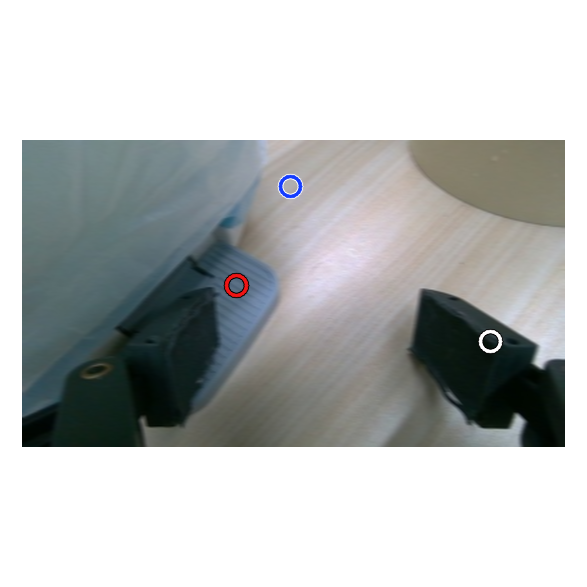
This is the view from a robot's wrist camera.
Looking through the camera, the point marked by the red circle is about 125 mm away.
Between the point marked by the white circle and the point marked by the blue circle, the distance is 135 mm.
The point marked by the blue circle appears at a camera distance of 167 mm.
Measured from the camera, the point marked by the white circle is 67 mm away.
